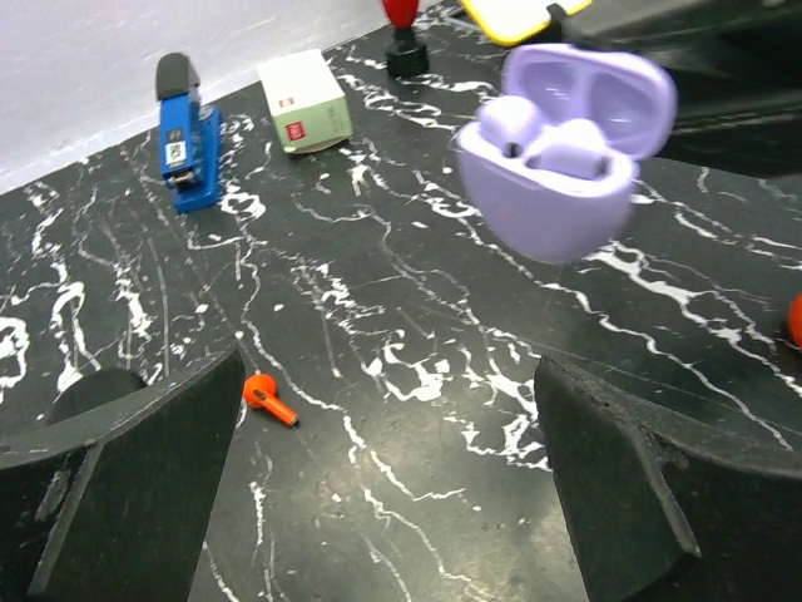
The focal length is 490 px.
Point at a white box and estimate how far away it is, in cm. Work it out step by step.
Pixel: (307, 105)
Endpoints: (271, 113), (341, 89)
Span in the image = √((341 - 271)² + (113 - 89)²) = 74 px
Physical span ≈ 5.5 cm
Depth = focal length × physical span / span in the image = 490 × 5.5 / 74 = 36.4 cm
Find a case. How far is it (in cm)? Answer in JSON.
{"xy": [553, 151], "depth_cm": 11.1}
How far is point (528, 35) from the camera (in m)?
0.41
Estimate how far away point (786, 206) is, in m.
0.28
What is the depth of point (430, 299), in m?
0.27
